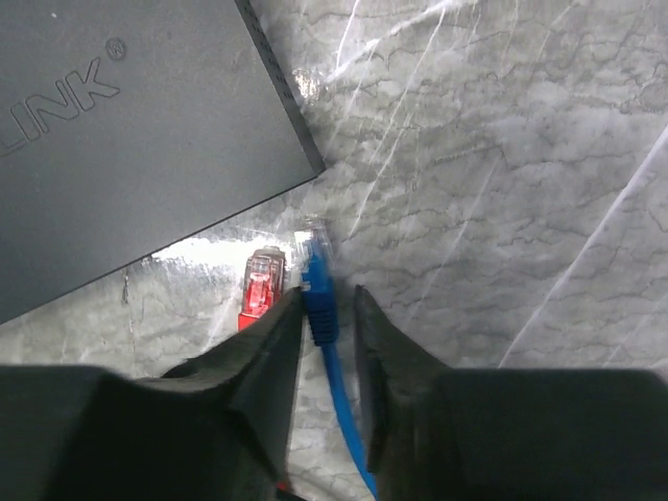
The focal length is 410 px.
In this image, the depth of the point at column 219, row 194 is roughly 119 mm.
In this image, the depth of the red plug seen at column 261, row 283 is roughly 148 mm.
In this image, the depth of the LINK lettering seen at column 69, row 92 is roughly 114 mm.
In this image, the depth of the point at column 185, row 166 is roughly 117 mm.
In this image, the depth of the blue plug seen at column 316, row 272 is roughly 139 mm.
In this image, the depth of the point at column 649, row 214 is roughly 136 mm.
